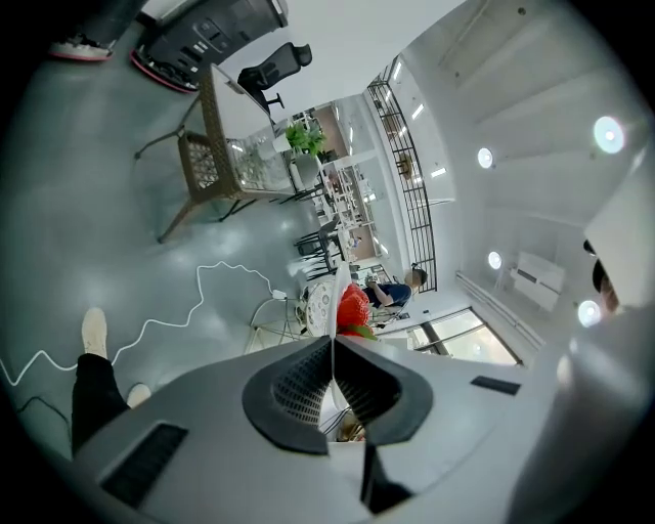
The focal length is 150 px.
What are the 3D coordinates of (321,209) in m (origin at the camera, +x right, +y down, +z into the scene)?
(-0.272, -1.813, 5.180)

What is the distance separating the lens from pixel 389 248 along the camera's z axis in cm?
554.1

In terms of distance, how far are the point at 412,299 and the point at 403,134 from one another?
5913 mm

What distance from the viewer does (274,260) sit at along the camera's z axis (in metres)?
1.78

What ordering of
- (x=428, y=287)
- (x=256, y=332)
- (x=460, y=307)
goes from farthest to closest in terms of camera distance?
(x=428, y=287) → (x=460, y=307) → (x=256, y=332)

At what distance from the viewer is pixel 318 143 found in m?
0.78

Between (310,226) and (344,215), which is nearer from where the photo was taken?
(310,226)

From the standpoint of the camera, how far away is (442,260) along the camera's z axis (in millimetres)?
5139

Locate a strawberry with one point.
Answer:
(352, 308)

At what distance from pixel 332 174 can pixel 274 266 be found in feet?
6.49

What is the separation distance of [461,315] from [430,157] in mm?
5665

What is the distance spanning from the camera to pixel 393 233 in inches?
196.81

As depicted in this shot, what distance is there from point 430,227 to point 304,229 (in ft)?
14.33

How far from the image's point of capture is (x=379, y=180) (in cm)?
461.5

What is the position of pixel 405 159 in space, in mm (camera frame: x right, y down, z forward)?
(2535, -3423, 4294)

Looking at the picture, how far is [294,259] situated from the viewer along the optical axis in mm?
2338

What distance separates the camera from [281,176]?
2.768ft

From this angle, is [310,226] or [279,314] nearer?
[279,314]
